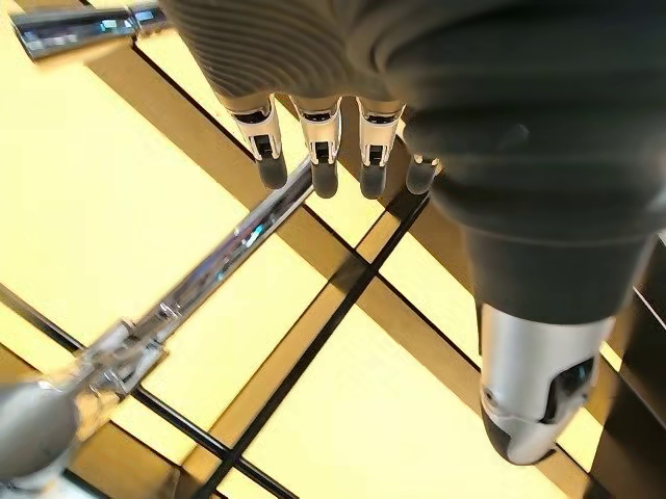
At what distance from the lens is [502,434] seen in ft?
0.277

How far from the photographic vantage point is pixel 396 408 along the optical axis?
0.633 metres

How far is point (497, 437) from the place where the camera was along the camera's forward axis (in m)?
0.086

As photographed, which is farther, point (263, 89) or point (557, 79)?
point (263, 89)

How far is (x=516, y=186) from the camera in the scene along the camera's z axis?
0.174 feet

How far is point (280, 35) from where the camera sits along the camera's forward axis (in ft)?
0.209

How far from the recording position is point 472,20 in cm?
4.4

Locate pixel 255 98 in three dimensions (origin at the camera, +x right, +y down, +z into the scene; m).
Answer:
(-0.025, -0.050, 0.096)

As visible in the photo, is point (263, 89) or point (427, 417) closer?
point (263, 89)

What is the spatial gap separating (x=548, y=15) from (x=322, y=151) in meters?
0.132

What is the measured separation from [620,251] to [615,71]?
1.10 inches

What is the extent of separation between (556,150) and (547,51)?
13 mm

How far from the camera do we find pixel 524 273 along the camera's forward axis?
0.199 ft

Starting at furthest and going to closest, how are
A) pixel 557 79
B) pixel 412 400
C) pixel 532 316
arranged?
pixel 412 400 > pixel 532 316 > pixel 557 79

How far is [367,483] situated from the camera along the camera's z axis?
0.635 metres

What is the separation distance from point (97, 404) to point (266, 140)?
208mm

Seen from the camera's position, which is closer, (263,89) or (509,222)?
(509,222)

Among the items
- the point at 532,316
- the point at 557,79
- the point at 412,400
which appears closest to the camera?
the point at 557,79

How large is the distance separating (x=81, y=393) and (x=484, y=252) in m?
0.252

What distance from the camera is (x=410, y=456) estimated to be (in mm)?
656

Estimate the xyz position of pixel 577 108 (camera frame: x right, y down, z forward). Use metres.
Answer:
(0.033, -0.022, 0.045)

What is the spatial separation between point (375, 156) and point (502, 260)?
121 mm

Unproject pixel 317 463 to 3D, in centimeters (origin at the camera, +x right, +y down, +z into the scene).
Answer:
(-4.2, 36.2, 60.6)
